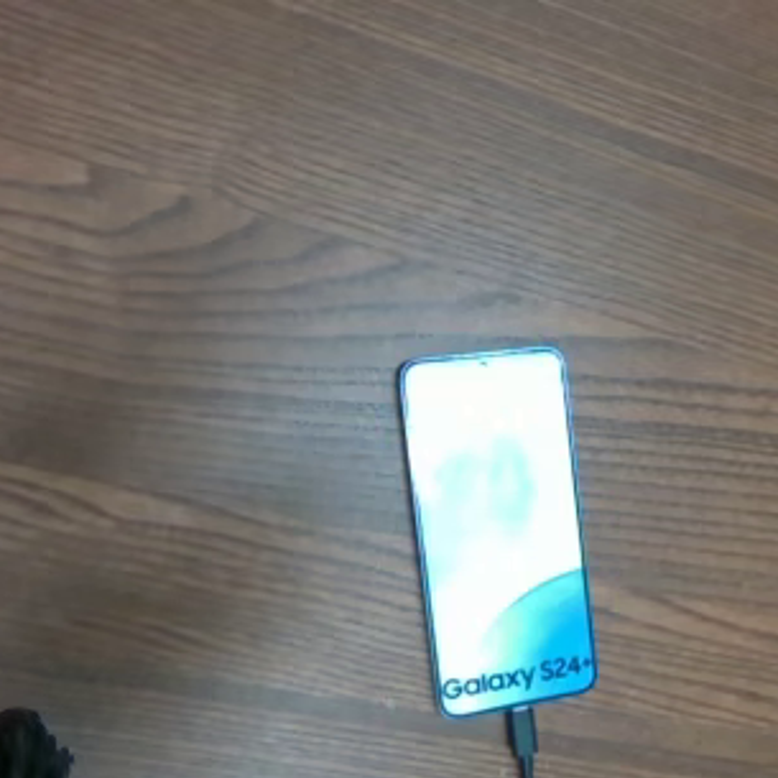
- Judging by the image, how wide do you think the phone is in m? Number only.
= 0.073
- Along the viewing direction, how far away is the phone in m? Number only.
= 0.362
- Need to know how long the phone is before moving on. Measure in m. Number only.
= 0.155
